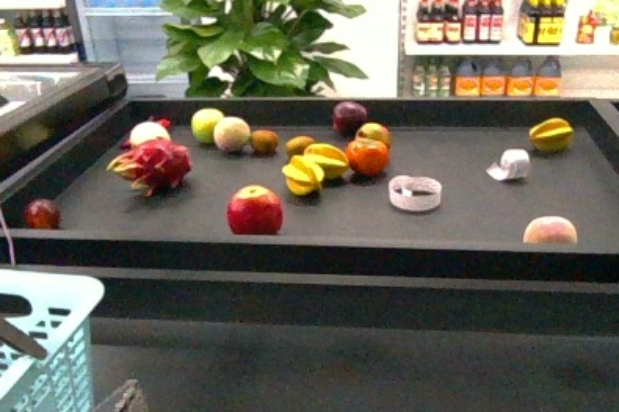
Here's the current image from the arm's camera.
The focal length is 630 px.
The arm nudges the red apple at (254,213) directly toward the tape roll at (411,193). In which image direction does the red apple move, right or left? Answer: right
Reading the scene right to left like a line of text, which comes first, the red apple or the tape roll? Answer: the tape roll
